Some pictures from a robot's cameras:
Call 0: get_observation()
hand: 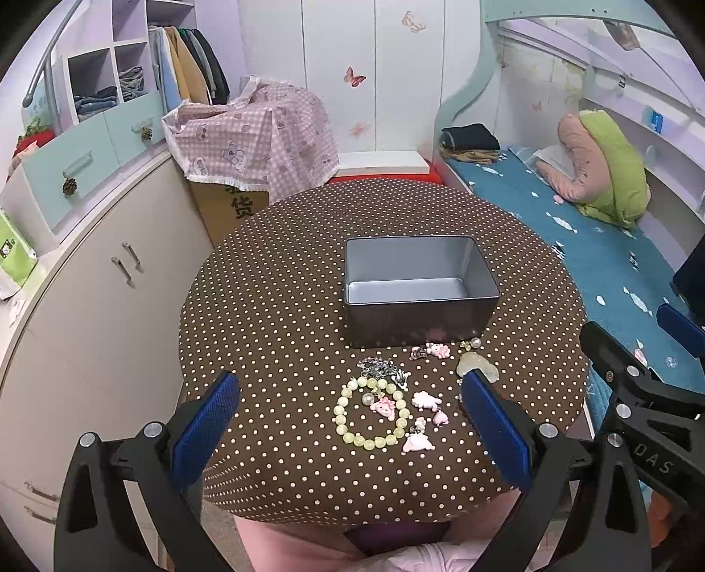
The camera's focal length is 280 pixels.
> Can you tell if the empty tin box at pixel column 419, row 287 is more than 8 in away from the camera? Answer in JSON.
{"answer": true}
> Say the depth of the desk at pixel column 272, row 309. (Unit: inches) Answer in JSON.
{"answer_in": 12.6}
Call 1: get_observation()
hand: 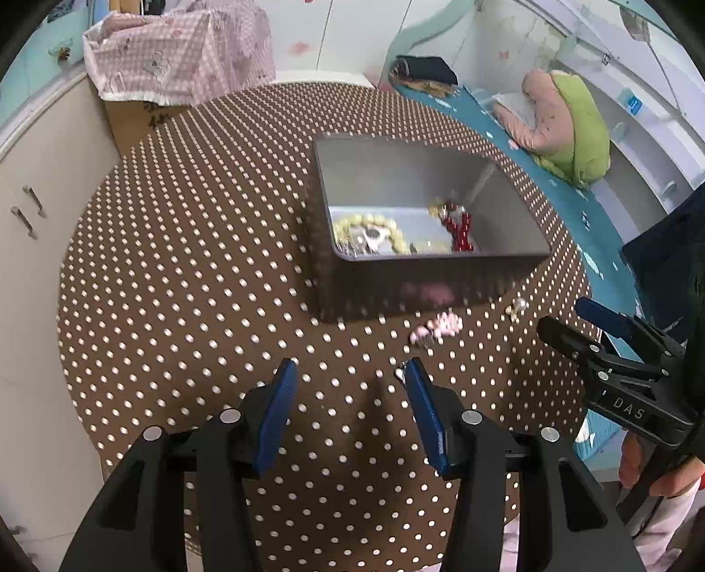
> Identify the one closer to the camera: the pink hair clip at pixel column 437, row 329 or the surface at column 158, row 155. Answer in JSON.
{"answer": "pink hair clip at pixel column 437, row 329"}
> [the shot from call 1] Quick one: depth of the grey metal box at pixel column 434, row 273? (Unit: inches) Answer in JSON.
{"answer_in": 5.1}
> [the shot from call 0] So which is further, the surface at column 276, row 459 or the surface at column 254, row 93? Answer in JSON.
{"answer": "surface at column 254, row 93"}
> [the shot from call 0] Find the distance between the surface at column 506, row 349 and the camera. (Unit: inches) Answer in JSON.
{"answer_in": 10.3}
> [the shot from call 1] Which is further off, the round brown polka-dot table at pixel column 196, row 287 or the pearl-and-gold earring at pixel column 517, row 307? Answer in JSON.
{"answer": "pearl-and-gold earring"}
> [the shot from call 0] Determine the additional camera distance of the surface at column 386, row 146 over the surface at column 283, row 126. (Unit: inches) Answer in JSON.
{"answer_in": 28.7}
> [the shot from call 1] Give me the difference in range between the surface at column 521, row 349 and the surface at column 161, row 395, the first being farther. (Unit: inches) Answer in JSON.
{"answer_in": 2.4}
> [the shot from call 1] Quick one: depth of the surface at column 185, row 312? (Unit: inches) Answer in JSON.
{"answer_in": 5.9}
